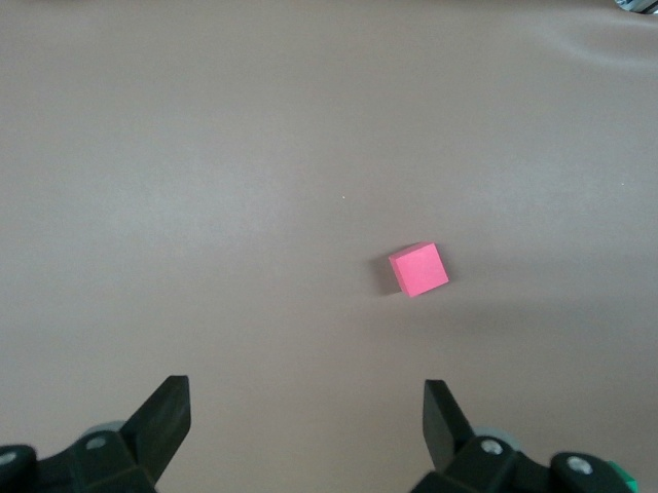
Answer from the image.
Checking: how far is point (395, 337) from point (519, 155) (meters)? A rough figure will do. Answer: roughly 0.34 m
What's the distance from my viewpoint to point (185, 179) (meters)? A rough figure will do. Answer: roughly 0.61 m
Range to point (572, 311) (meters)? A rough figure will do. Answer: roughly 0.62 m
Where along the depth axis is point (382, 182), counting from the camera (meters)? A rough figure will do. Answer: roughly 0.61 m
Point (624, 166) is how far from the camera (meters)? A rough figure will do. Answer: roughly 0.61 m
